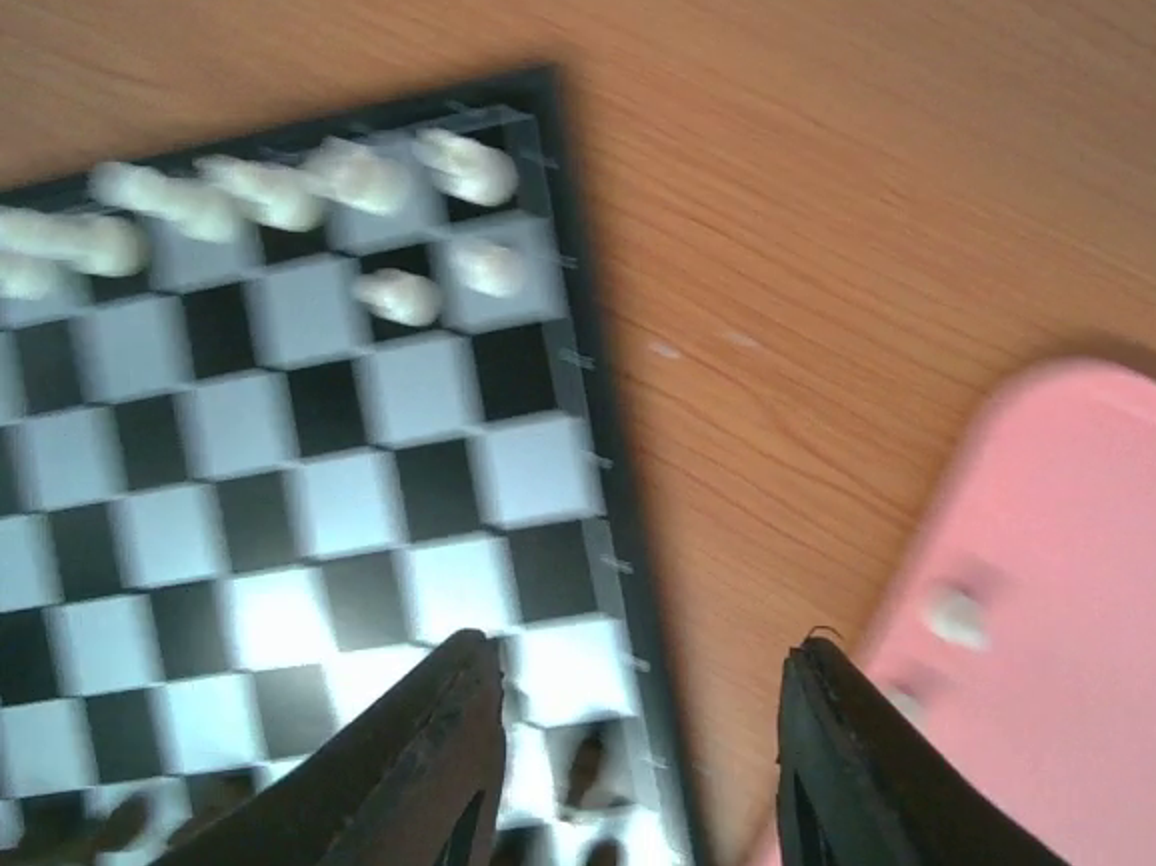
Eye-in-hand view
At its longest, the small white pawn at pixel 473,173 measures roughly 3.3 cm.
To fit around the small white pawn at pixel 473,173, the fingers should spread 1.8 cm.
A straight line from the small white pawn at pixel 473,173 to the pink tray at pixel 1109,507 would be 22.2 cm long.
